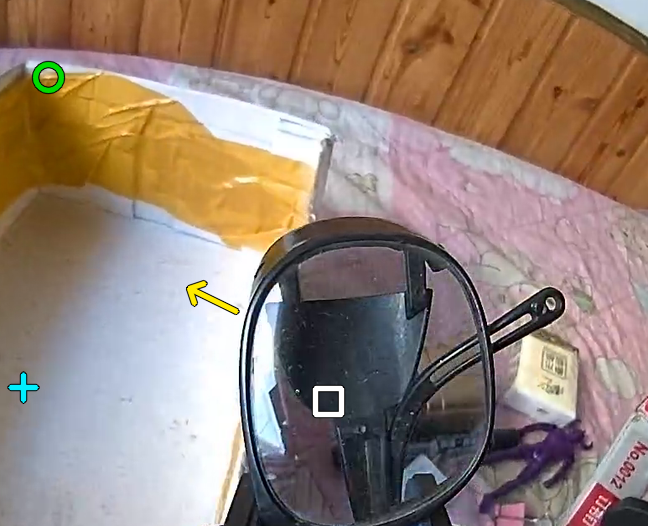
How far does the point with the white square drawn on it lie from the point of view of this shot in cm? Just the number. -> 10.0
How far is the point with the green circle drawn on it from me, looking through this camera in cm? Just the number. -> 30.1
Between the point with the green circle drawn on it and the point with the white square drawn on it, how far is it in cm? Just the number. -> 31.6
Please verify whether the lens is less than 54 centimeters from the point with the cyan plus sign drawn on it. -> Yes
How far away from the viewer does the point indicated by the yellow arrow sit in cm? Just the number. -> 35.0
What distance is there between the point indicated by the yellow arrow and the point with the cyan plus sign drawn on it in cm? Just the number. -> 13.1
